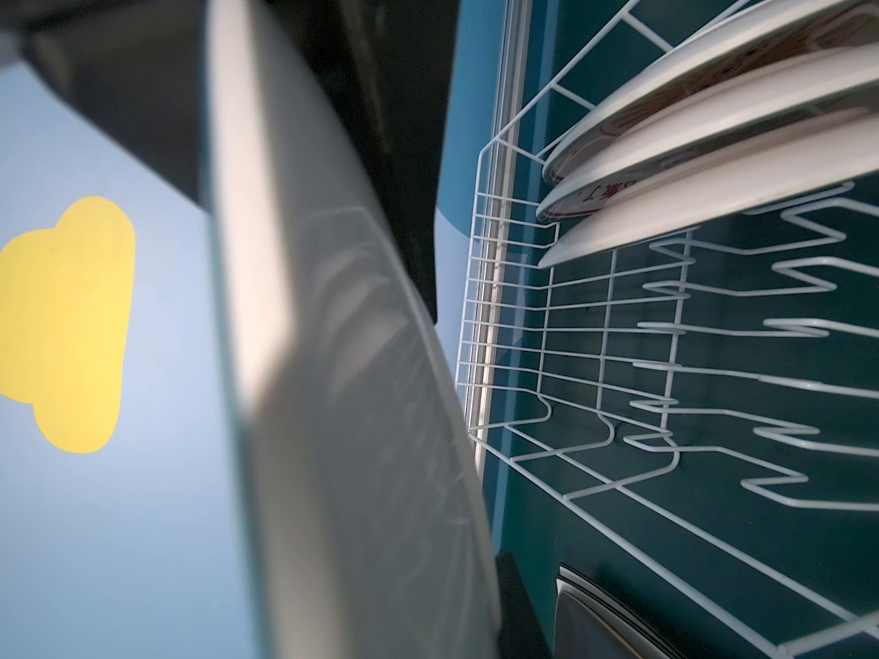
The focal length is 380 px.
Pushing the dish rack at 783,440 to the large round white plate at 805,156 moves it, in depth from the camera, closer
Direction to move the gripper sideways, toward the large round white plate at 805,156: right.
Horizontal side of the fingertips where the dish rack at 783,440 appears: right
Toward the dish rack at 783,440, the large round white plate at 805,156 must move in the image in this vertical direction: down.
